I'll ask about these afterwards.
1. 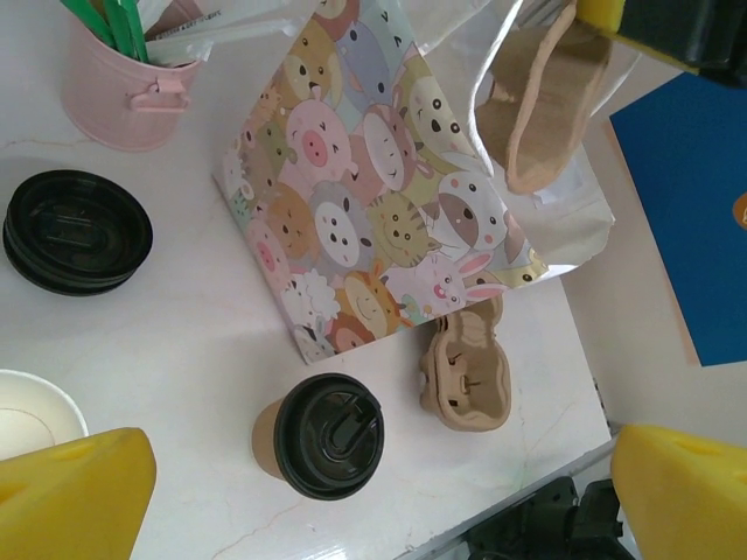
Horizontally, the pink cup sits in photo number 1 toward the left.
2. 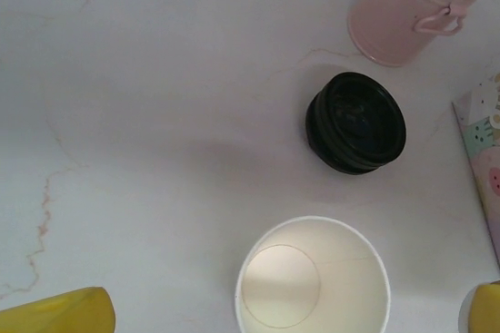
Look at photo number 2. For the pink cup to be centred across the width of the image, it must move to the left.
